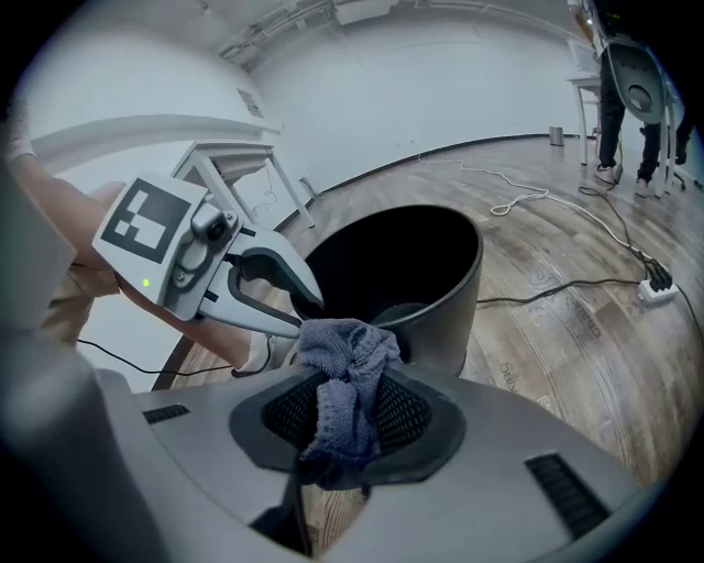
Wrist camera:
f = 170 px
The depth of the cloth seen at column 349, row 350 is 0.10 m.
Along the camera's viewing axis, the spot at pixel column 378, row 166 is 2.69 m out.
The z-distance from the camera to the spot at pixel column 300, row 154 is 2.53 m.
